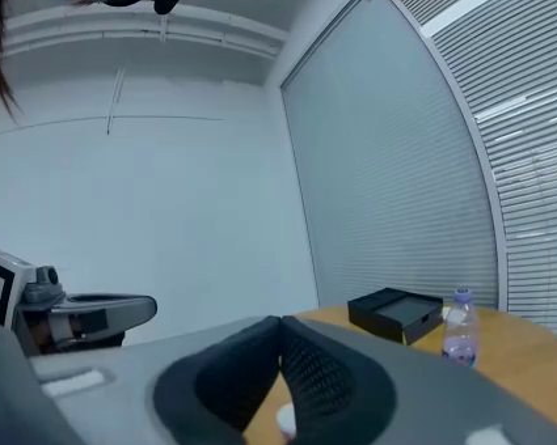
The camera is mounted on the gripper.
- How long would a straight line from the surface at <161, 282> to the surface at <382, 107> be? Answer in a sentence.
- The surface at <161, 282> and the surface at <382, 107> sit about 1.590 meters from each other.
- Estimate the distance that separates the surface at <338, 53> and the surface at <226, 121>. Answer in a sentence.
- The surface at <226, 121> lies at a distance from the surface at <338, 53> of about 1.020 meters.
- Say how much deeper the surface at <338, 53> sits than the surface at <382, 107>. Answer in a sentence.
- Seen from the camera, the surface at <338, 53> lies further off than the surface at <382, 107> by about 0.154 meters.
- From this vantage point, how far off is the surface at <136, 174>? Answer in a sentence.
- The estimated depth of the surface at <136, 174> from the camera is 1.177 meters.
